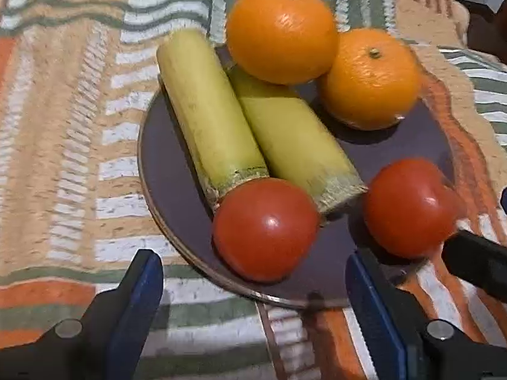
Does the red tomato at [267, 223] measure narrower than 2 centimeters? Reply YES or NO. -> NO
If the robot picked up the dark plate at [172, 193], would it need to carry it left or right to reach the red tomato at [267, 223]? -> Right
